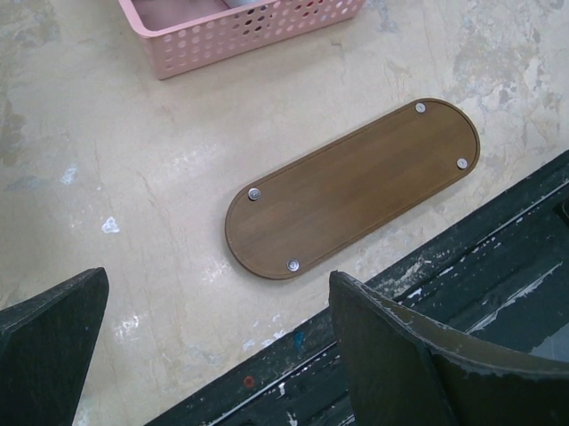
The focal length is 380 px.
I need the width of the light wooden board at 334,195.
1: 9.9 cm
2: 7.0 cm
1
